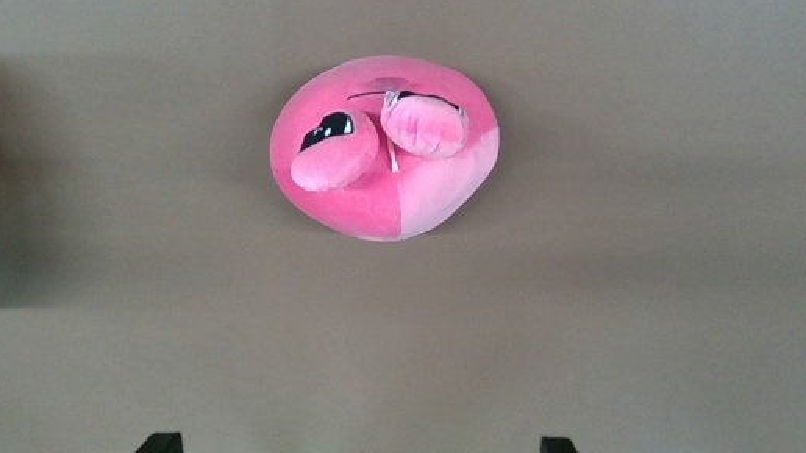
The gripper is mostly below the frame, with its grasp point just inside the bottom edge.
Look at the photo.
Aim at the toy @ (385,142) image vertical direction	Up.
